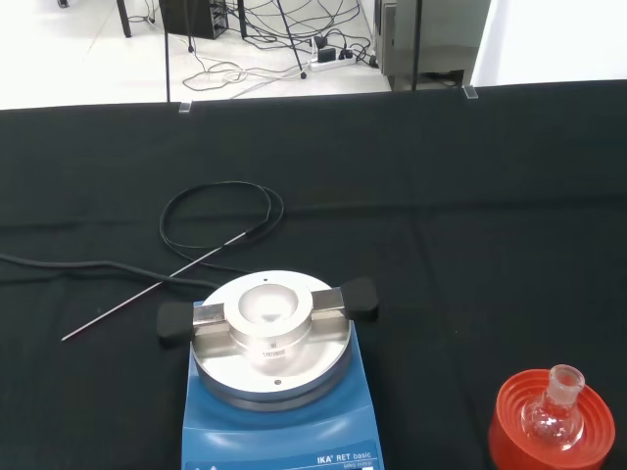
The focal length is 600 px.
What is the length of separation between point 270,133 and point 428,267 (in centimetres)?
37.6

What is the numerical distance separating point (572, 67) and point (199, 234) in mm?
1234

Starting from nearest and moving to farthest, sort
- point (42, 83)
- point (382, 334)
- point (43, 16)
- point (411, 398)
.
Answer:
point (411, 398) → point (382, 334) → point (42, 83) → point (43, 16)

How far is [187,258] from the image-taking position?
2.413 feet

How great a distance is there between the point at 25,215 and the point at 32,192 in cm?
5.4

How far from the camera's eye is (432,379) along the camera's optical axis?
0.59 m

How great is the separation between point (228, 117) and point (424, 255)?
443 millimetres

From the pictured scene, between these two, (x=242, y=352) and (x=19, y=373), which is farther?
(x=19, y=373)

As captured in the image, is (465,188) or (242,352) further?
(465,188)

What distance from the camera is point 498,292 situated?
0.68 m

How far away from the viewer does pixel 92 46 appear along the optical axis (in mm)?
3083

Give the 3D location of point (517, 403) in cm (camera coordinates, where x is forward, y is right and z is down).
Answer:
(52.1, 17.4, 14.5)

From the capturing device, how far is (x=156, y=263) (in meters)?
0.73

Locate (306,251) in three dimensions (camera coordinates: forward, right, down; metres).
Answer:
(0.741, -0.013, 0.019)

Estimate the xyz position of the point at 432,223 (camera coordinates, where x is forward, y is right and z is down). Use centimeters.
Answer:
(77.6, 15.1, -1.6)

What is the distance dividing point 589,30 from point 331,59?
5.193 ft

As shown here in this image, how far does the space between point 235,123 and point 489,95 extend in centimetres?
43.8

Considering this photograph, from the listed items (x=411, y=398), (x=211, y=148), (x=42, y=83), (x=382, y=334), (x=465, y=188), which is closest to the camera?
(x=411, y=398)

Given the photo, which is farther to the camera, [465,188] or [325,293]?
[465,188]

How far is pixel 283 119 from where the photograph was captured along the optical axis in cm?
99.0

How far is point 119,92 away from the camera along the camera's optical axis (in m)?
2.70

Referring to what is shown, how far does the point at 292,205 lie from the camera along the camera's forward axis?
81.2 centimetres

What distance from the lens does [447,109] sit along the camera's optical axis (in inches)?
39.58
